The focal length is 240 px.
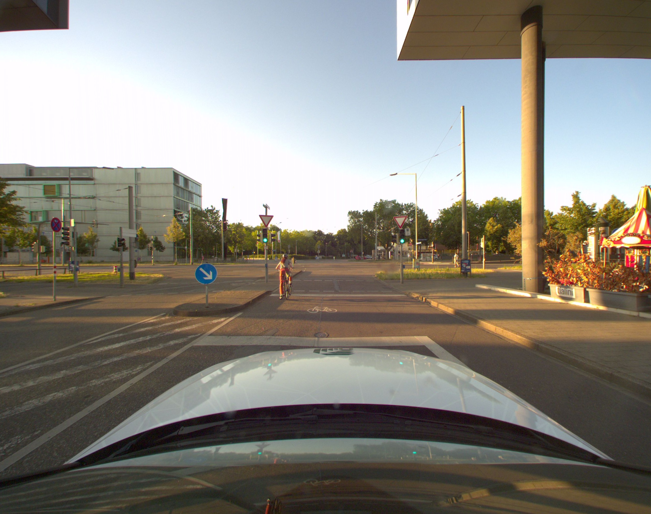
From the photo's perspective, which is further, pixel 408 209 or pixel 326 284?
pixel 408 209

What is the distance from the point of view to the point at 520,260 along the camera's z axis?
996 centimetres

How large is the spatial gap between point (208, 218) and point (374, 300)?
74344 millimetres

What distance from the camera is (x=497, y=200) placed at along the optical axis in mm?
67492

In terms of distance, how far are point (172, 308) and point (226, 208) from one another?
70268 millimetres

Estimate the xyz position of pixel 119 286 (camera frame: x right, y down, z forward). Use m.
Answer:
(-12.06, 1.79, 13.99)

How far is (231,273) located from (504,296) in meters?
20.0

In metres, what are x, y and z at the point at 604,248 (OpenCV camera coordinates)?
(8.85, -0.22, 7.84)

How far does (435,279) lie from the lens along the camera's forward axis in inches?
630

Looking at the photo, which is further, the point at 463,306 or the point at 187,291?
the point at 187,291

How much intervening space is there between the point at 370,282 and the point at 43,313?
1372 centimetres

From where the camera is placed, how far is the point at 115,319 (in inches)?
255

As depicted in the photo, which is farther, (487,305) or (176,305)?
(176,305)

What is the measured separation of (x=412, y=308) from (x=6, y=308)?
43.6ft

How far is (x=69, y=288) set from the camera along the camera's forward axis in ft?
45.2

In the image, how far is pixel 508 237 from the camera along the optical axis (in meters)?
10.5

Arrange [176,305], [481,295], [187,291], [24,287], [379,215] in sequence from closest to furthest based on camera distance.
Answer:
[176,305]
[481,295]
[187,291]
[24,287]
[379,215]

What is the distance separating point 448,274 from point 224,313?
54.6 ft

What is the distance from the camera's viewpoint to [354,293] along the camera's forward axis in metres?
10.7

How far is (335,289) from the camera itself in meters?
11.7

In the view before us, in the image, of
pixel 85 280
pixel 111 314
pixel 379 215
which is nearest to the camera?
pixel 111 314

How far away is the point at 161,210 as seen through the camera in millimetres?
68768

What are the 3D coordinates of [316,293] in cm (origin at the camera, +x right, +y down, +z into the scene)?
(-59, 162, 1061)
